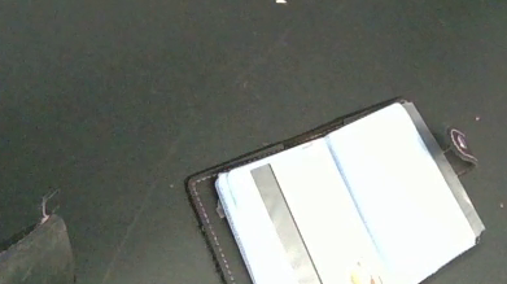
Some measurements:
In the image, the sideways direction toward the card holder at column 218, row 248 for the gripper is left.
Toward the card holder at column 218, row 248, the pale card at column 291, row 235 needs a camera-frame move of 3.5 cm left, 0.4 cm down and 0.8 cm back.
